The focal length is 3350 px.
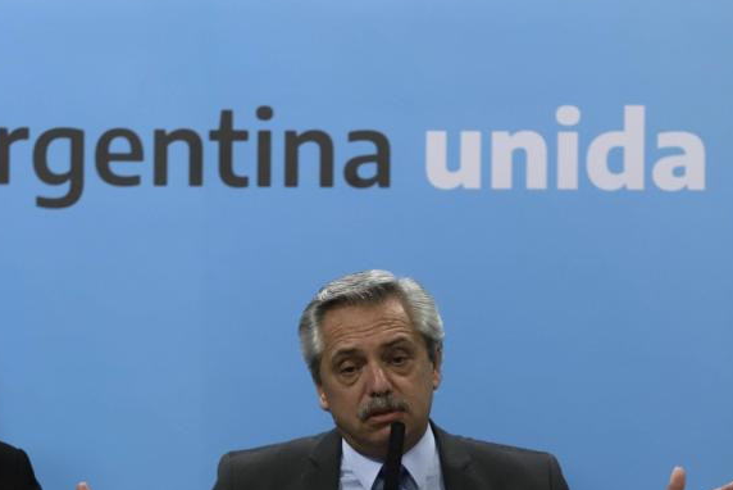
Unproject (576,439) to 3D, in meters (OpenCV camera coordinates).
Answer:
(0.50, 0.46, 8.00)

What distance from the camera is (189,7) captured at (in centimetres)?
815

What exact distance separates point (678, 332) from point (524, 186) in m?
0.51

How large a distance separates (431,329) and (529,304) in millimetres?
1415

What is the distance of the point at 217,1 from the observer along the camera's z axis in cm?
815

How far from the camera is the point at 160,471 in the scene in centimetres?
811

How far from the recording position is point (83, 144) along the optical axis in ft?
26.7

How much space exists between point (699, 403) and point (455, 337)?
602 mm

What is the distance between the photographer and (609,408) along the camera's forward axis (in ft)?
26.3

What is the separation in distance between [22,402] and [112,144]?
0.66 metres

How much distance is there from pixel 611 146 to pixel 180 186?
3.43 feet

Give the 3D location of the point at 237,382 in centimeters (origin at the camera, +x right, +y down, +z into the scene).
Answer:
(-31, 33, 812)

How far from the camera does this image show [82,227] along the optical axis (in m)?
8.16

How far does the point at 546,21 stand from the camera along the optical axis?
8086 mm

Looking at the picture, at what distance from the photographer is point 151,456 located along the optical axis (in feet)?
26.6

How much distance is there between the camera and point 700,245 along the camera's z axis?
8007 millimetres

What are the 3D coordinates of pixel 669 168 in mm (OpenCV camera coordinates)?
(723, -182, 8004)

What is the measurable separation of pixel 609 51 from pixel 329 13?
685mm
